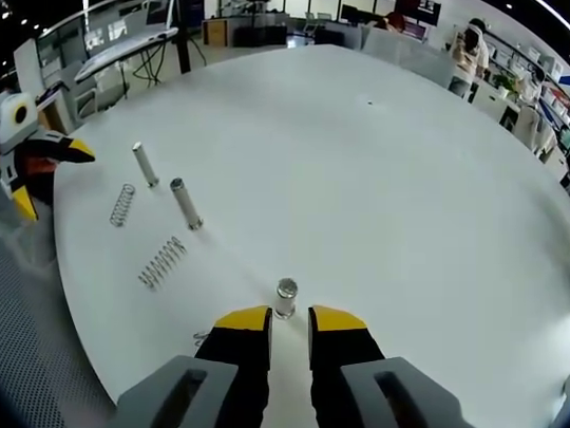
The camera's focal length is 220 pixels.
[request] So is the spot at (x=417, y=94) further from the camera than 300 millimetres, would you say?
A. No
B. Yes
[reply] B.
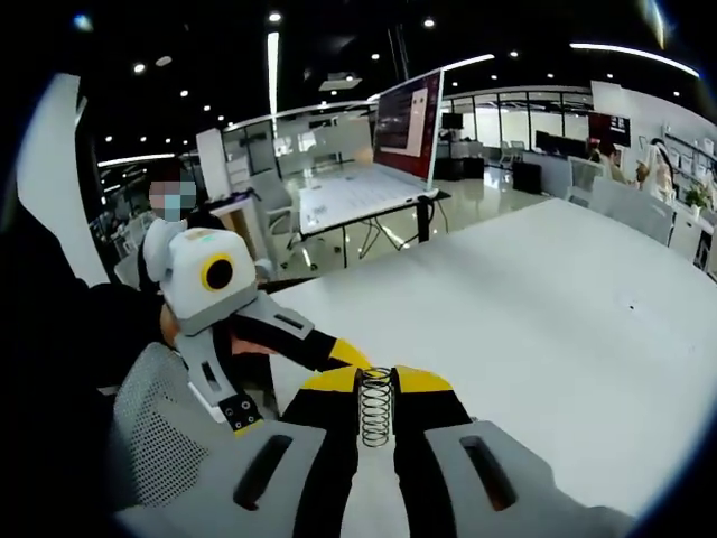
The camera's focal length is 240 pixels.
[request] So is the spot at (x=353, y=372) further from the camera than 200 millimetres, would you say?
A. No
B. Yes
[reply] A.
